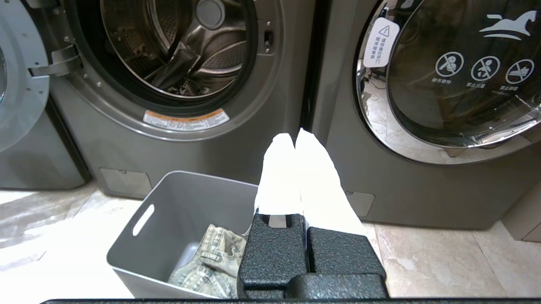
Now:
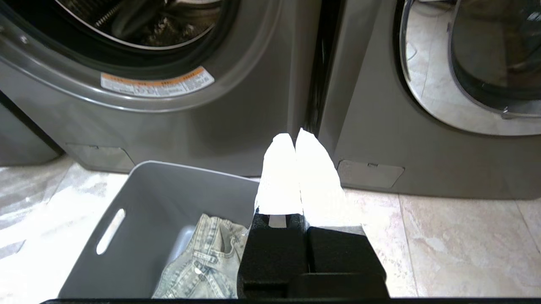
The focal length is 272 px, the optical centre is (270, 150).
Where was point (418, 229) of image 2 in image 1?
[391, 252]
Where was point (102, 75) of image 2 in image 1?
[146, 112]
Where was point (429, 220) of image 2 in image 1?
[400, 244]
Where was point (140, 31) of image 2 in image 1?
[170, 88]
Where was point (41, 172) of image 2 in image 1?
[66, 197]
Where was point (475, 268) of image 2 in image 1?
[441, 284]
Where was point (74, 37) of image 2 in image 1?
[132, 85]
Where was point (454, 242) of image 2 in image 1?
[422, 263]
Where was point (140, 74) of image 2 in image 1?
[175, 112]
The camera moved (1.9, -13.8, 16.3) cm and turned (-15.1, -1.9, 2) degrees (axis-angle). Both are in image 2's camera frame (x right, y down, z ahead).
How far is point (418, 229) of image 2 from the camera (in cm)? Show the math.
Same point in image 1: (391, 252)
Lens distortion: small
Corrected for the turn = (391, 252) rotated by (15.1, 1.9, -2) degrees = (397, 173)
Parallax in y = 173 − 229 = -56 px
Pixels from centre = 173 − 150 = 23 px
Depth = (focal length × move down − pixels from centre × move ahead) / parallax = (272 × (-13.8) − 23 × 16.3) / (-56) = (-3753.6 − 374.9) / (-56) = -4128.5 / (-56) = 73.7 cm
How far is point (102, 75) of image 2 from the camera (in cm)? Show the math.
Same point in image 1: (146, 112)
Lens distortion: small
Corrected for the turn = (146, 112) rotated by (15.1, 1.9, -2) degrees = (146, 40)
Parallax in x = 146 − 102 = 44 px
Pixels from centre = 146 − 270 = -124 px
Depth = (focal length × move right − pixels from centre × move ahead) / parallax = (272 × 1.9 − (-124) × 16.3) / 44 = (516.8 − (-2021.2)) / 44 = 2538 / 44 = 57.7 cm
